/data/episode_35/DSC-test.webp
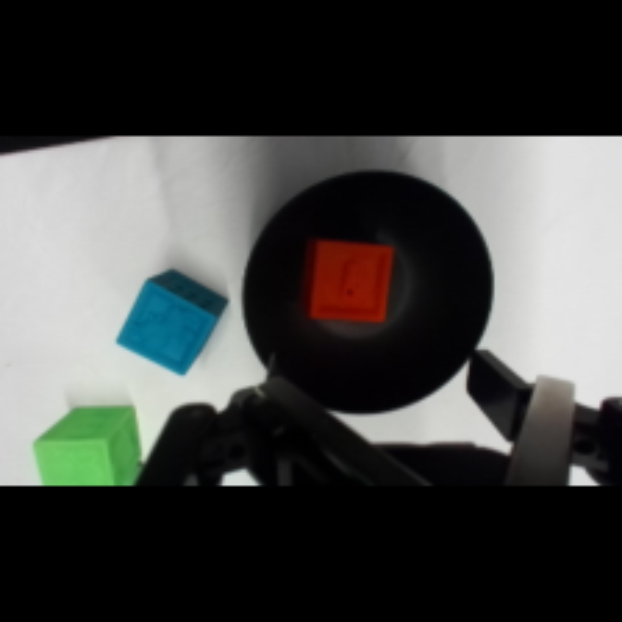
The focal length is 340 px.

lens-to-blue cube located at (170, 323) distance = 24.5 centimeters
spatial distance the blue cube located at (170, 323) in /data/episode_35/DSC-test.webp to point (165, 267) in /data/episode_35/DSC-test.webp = 6.3 centimeters
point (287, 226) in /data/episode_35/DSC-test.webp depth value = 24.7 centimeters
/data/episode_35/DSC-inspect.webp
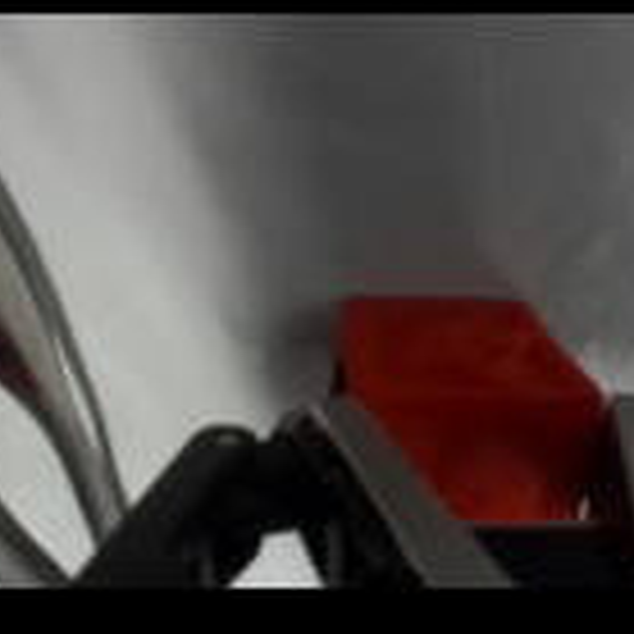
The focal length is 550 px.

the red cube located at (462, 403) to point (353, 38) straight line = 8.7 centimeters
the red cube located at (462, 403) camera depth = 11.0 centimeters
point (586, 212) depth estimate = 14.0 centimeters
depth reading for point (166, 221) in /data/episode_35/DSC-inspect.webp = 14.6 centimeters
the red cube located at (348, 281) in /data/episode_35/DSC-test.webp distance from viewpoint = 23.1 centimeters
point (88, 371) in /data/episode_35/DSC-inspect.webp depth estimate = 16.6 centimeters
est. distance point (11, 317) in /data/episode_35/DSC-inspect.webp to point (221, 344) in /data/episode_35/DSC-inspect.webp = 5.5 centimeters
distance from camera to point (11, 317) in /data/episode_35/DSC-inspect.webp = 14.9 centimeters
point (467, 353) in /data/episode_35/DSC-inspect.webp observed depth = 12.4 centimeters
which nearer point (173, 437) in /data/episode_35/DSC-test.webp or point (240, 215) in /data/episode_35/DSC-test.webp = point (173, 437) in /data/episode_35/DSC-test.webp
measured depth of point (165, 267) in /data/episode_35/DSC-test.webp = 28.2 centimeters
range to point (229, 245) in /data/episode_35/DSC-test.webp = 28.0 centimeters
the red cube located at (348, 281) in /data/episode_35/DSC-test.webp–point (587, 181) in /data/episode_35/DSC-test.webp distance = 22.8 centimeters
